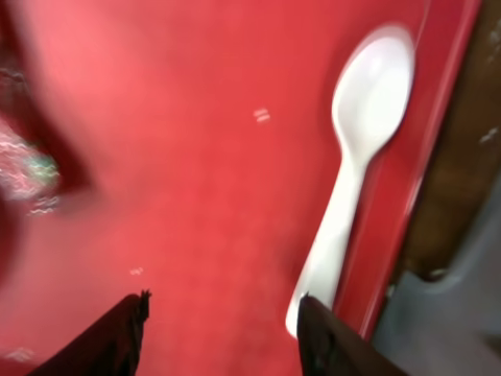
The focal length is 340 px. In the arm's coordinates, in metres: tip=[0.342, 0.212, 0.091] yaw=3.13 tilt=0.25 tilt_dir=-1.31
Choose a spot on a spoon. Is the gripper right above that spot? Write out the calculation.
Spoon: pixel (359, 137)
Where the gripper would land: (233, 218)
Error right in the image ≈ 0.061 m
Error up in the image ≈ 0.046 m
Image right, in the arm's axes = (cos(yaw), sin(yaw)) = (cos(3.13), sin(3.13)) = (-1.000, 0.012)
Image up, in the arm's axes = (-sin(yaw), cos(yaw)) = (-0.012, -1.000)
Move = error right * image right + error up * image up = 0.061 * (-1.000, 0.012) + 0.046 * (-0.012, -1.000) = (-0.062, -0.045) m
New position = tip + move = (0.342, 0.212) + (-0.062, -0.045) = (0.280, 0.167) m
Distance to move = sqrt((-0.062)^2 + (-0.045)^2) = 0.077 m
Lined up (within 0.02 m)? 0.077 >= 0.02, so no
